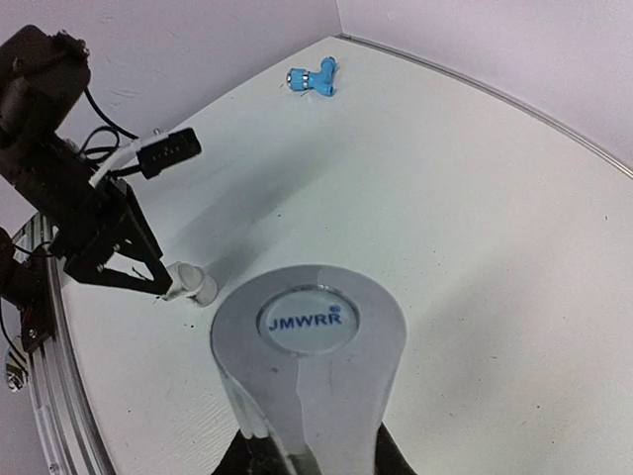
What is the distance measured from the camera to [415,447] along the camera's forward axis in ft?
0.771

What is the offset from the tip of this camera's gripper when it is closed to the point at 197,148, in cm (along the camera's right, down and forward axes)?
(-9.3, -12.3, 16.6)

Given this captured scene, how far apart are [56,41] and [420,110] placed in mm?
451

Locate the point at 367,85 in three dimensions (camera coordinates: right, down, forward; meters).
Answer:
(0.096, -0.252, 0.521)

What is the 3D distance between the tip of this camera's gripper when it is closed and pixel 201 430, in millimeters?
252

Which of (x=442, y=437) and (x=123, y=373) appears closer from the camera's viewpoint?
(x=442, y=437)

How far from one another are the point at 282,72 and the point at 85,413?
2.116 ft

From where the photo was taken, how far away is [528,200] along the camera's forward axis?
0.336m

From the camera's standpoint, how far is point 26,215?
507mm

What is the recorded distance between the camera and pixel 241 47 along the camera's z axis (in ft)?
1.938

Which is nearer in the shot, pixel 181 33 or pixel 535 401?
pixel 535 401

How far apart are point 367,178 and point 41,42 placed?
1.180 feet

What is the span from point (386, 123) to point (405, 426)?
383 millimetres

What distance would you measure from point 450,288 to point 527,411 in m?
0.139

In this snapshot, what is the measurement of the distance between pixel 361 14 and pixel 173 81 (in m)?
0.410

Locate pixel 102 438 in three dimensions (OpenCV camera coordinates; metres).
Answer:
(-0.234, 0.226, 0.289)

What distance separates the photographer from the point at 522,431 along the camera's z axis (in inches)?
8.49

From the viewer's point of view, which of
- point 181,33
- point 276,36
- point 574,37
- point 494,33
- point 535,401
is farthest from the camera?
point 276,36

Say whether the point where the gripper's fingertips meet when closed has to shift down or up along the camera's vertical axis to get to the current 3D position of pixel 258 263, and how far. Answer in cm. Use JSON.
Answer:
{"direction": "up", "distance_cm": 2.3}

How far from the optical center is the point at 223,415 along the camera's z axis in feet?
0.937

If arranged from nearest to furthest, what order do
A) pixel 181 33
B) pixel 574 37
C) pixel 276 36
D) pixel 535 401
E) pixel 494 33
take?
1. pixel 535 401
2. pixel 574 37
3. pixel 494 33
4. pixel 181 33
5. pixel 276 36

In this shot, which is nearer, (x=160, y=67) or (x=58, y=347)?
(x=58, y=347)

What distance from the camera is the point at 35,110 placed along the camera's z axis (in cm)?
15.5

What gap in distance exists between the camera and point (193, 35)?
51.7 cm

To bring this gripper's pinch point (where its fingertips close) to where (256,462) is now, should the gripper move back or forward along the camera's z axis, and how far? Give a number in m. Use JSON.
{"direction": "back", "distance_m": 0.032}

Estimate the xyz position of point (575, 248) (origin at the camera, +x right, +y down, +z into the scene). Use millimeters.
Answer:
(284, 11, 289)

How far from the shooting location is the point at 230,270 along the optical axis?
37.7 cm
